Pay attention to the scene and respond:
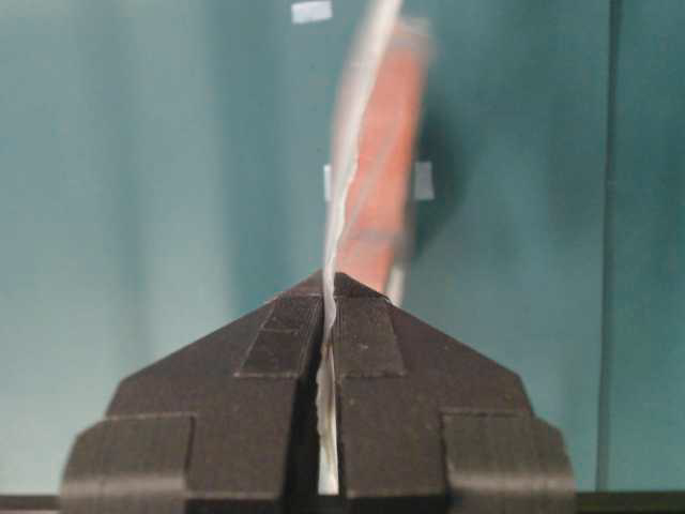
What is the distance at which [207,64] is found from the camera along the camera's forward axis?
33.0cm

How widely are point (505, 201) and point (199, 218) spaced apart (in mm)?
150

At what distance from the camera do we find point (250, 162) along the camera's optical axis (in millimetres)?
339

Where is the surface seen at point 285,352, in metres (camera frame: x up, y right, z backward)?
(-0.012, -0.008, -0.102)

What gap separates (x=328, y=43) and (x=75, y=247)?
0.164m

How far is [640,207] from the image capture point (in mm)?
328

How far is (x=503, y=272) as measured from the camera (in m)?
0.341

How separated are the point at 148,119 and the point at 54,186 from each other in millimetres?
61

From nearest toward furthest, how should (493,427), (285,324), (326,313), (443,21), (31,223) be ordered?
(493,427) → (285,324) → (326,313) → (443,21) → (31,223)

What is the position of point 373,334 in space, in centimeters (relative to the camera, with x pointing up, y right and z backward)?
(-1.0, 0.5, -10.8)

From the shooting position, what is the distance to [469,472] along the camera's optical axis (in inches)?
3.03

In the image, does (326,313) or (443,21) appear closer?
(326,313)

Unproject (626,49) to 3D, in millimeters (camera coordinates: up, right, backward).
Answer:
(98, 130, -312)

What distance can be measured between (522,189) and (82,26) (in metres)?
0.223

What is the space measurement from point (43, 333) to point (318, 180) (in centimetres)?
16.9

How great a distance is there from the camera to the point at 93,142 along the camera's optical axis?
344 mm

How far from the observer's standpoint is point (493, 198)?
1.092 feet

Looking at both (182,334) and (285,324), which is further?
(182,334)

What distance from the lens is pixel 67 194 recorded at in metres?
0.351

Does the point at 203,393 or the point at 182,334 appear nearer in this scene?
the point at 203,393

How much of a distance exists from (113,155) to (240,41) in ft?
0.277

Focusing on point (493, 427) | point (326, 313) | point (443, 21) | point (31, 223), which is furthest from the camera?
point (31, 223)

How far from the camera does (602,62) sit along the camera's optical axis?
31.4 cm
